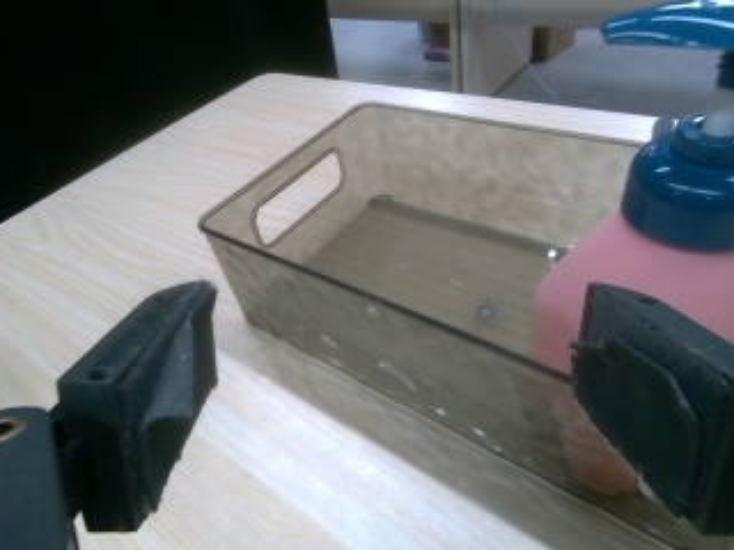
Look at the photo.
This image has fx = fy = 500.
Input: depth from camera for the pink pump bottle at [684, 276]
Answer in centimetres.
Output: ~13.9 cm.
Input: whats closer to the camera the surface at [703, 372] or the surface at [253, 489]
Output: The surface at [703, 372].
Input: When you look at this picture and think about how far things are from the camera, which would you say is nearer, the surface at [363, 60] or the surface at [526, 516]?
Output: The surface at [526, 516].
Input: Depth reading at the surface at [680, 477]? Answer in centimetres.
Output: ~7.3 cm.
